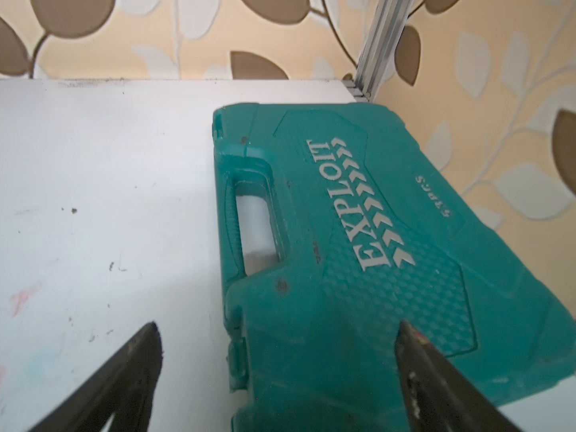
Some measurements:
required lateral move for the green tool case at x=364, y=243 - Right.
the green tool case at x=364, y=243 z distance from camera - 171 millimeters.
